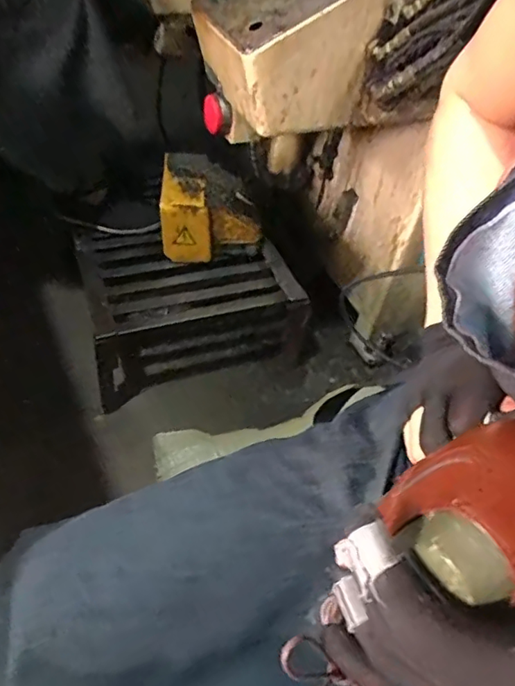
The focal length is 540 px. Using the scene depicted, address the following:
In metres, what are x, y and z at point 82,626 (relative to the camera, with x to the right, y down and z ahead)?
(-0.103, 0.166, 0.307)

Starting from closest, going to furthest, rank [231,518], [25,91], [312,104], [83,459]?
[231,518]
[312,104]
[25,91]
[83,459]

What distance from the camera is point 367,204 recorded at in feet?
4.07

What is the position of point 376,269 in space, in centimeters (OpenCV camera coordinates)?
(26.3, -16.4, 123.3)

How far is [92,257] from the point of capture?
1.18 m

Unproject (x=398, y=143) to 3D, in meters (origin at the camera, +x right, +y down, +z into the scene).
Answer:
(0.273, -0.392, 1.093)

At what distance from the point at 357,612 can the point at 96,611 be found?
6.40 inches

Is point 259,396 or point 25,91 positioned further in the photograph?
point 259,396

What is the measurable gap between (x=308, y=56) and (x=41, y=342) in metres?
0.78

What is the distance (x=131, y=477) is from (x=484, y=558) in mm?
1144

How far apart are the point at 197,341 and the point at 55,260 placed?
15.40 inches

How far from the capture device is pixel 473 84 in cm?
42.3

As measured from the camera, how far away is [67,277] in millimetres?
1147

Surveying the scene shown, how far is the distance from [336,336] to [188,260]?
17.82 inches

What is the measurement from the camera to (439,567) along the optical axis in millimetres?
214

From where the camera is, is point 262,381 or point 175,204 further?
point 262,381

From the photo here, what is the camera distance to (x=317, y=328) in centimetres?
140.5

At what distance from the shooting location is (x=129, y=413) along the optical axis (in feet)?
4.08

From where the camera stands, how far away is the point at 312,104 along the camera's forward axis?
835 millimetres

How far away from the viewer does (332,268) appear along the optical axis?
141.4cm

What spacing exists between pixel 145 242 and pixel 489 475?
112.5 cm

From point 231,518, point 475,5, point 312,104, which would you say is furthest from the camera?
point 312,104
